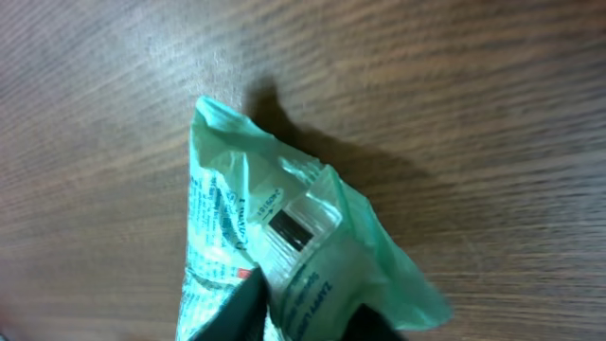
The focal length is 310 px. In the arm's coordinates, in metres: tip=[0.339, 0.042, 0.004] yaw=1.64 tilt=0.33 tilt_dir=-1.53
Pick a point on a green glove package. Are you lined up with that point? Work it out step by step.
Green glove package: at (280, 219)
Spot straight below the gripper: (315, 248)
Gap right in the image ≈ -0.002 m
Gap up in the image ≈ 0.027 m
Image right, in the arm's axes = (cos(yaw), sin(yaw)) = (cos(1.64), sin(1.64)) = (-0.069, 0.998)
Image up, in the arm's axes = (-sin(yaw), cos(yaw)) = (-0.998, -0.069)
Move = gap right × image right + gap up × image up = -0.002 × (-0.069, 0.998) + 0.027 × (-0.998, -0.069) = (-0.027, -0.004) m
New position = tip + move = (0.339, 0.042) + (-0.027, -0.004) = (0.312, 0.038) m
Distance to move = √((-0.027)² + (-0.004)²) = 0.027 m
Lined up (within 0.02 m)? 0.027 ≥ 0.02, so no
